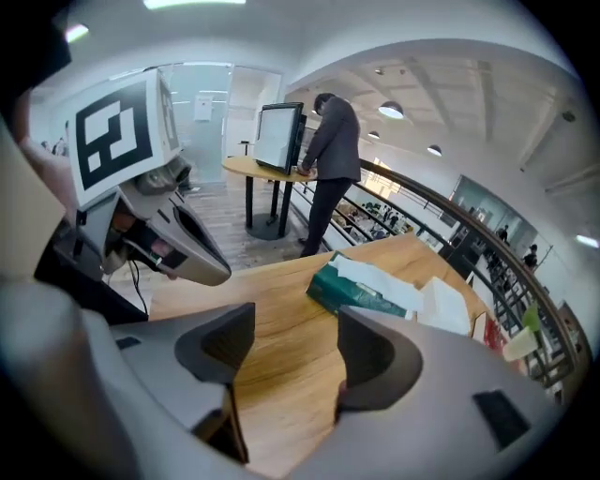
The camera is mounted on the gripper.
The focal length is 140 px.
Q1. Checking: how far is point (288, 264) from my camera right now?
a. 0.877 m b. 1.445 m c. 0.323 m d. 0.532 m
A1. c

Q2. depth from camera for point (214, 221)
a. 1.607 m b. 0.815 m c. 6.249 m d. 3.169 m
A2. a

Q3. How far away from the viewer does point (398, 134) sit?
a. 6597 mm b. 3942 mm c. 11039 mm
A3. b

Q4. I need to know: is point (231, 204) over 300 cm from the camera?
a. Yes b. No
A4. b

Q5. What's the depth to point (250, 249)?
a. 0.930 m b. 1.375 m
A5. b

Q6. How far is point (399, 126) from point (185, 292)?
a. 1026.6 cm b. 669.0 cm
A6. b

